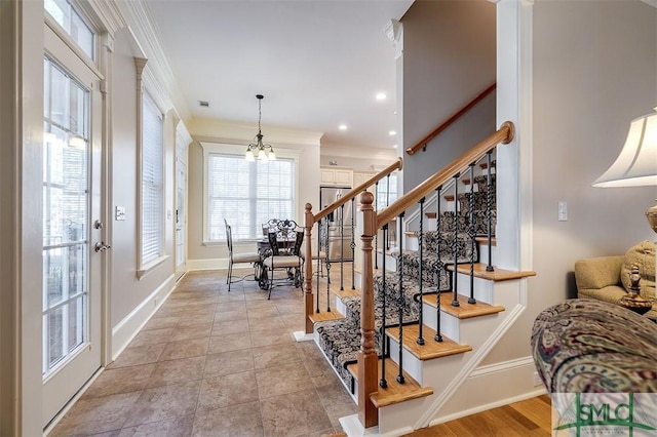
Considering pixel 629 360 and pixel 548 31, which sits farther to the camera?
pixel 548 31

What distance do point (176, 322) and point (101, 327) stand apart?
0.94m

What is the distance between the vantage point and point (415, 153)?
263cm

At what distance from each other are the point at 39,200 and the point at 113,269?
115cm

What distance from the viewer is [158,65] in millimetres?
3109

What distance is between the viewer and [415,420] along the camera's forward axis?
1.39m

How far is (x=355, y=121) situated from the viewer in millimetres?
5258

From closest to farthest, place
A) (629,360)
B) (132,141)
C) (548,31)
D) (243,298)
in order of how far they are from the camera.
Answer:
(629,360)
(548,31)
(132,141)
(243,298)

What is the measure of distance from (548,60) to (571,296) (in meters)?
1.51

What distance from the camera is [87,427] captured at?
4.58ft

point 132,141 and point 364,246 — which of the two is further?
point 132,141

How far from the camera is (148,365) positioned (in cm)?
198

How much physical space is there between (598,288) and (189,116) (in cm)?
589

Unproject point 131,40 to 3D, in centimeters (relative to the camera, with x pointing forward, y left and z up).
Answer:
(239, 173, 157)

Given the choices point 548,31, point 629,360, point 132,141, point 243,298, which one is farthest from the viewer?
point 243,298

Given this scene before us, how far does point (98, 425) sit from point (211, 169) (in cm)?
473

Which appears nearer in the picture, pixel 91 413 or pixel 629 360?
pixel 629 360

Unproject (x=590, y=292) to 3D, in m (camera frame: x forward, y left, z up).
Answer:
(1.65, -1.59, -0.45)

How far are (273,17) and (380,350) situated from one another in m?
2.98

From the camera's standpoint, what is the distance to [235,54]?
3156 mm

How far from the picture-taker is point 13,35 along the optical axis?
0.97m

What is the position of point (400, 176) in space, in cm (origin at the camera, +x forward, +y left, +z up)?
(270, -72, 41)

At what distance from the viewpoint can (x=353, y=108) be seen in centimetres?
465
